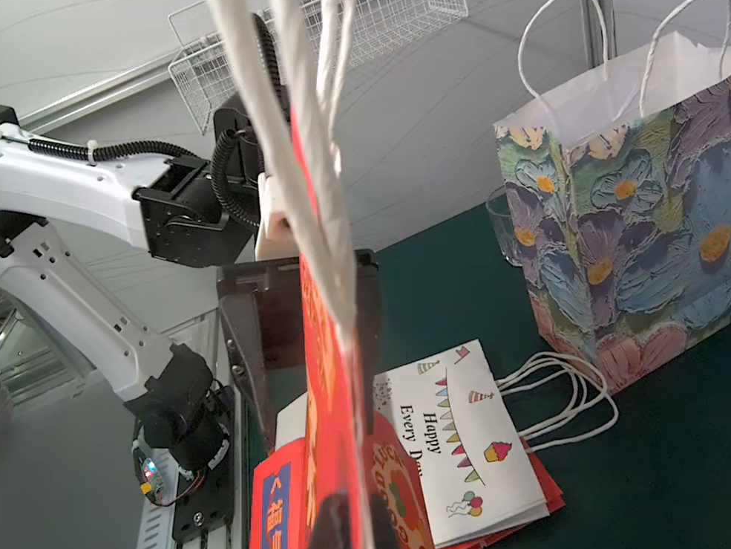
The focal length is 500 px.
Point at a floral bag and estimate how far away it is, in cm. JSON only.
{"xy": [637, 155], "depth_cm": 41.0}
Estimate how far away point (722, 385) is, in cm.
49.3
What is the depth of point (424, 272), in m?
0.796
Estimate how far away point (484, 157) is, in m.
0.872
